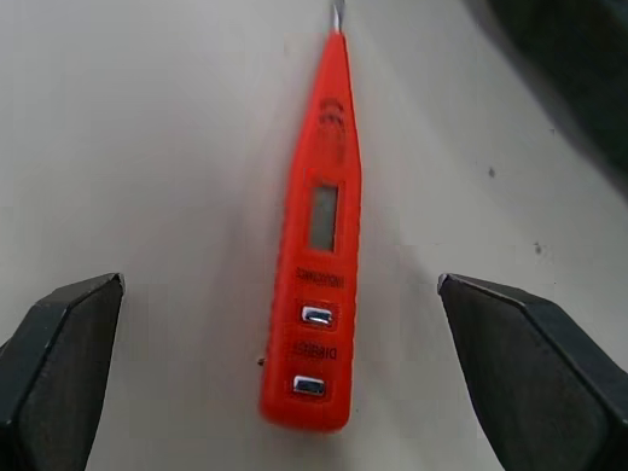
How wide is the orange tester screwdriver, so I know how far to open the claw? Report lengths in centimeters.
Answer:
1.6
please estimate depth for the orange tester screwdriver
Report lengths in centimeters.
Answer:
10.2
